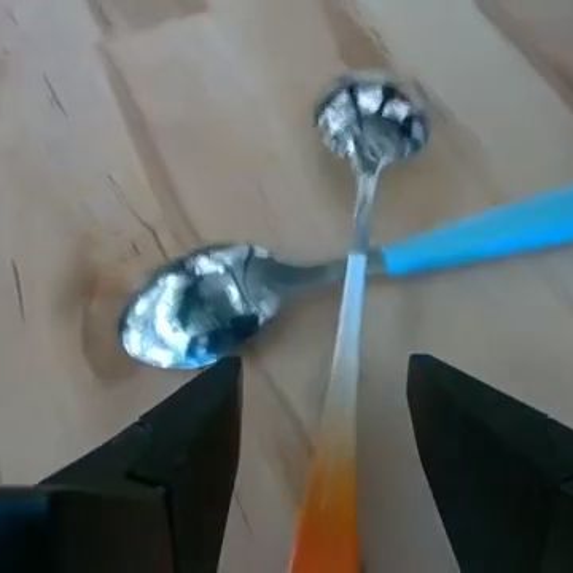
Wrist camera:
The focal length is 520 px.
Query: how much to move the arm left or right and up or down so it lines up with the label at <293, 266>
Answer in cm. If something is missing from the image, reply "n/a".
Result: n/a
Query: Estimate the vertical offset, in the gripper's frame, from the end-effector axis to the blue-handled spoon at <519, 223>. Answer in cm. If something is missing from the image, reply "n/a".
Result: up by 2.7 centimetres
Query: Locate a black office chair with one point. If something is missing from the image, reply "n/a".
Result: n/a
